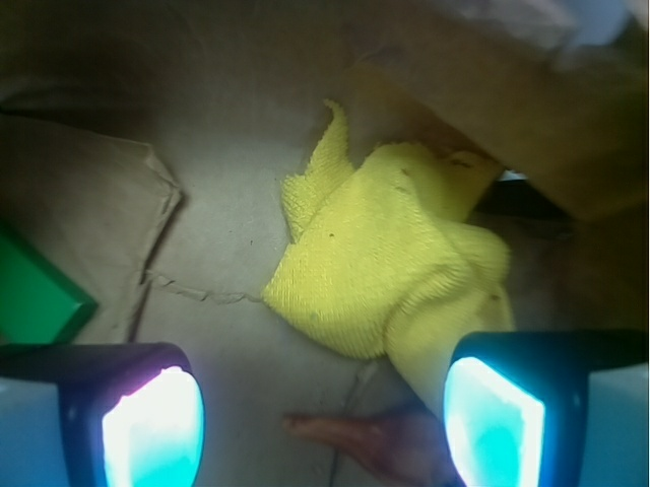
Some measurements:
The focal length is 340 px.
Prompt: I'm checking: the crumpled cloth at (391,264) further than 7 cm from the camera? (yes/no)
Response: yes

Prompt: I'm checking: the orange-brown shell at (376,441) further than 9 cm from the camera? (yes/no)
Response: yes

Prompt: I'm checking: point (405,427) further than 24 cm from the camera? (yes/no)
Response: no

Prompt: I'm checking: point (239,295) further than 6 cm from the camera? (yes/no)
Response: yes

Prompt: I'm checking: point (120,161) further than 35 cm from the camera? (yes/no)
Response: no

